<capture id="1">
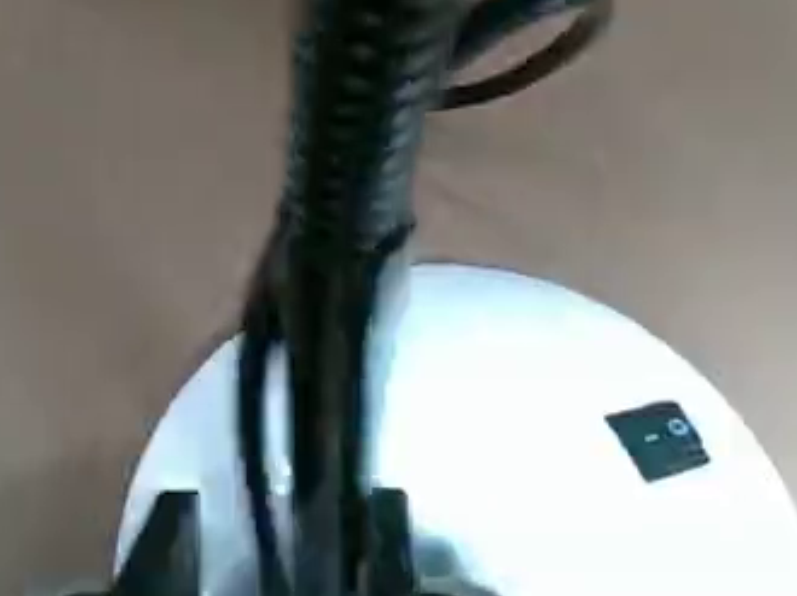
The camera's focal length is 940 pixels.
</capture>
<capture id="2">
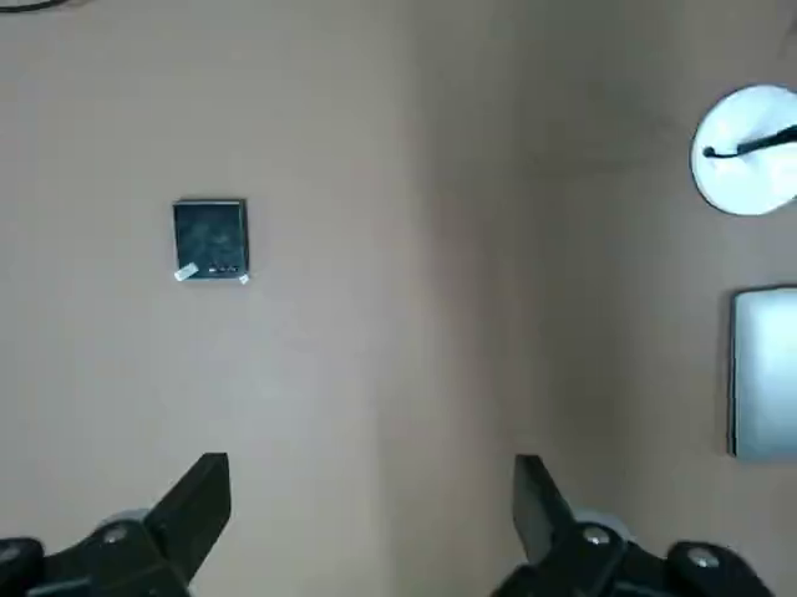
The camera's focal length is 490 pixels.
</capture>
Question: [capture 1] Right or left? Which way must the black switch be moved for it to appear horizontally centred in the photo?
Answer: left

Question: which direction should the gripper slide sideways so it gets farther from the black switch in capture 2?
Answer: right

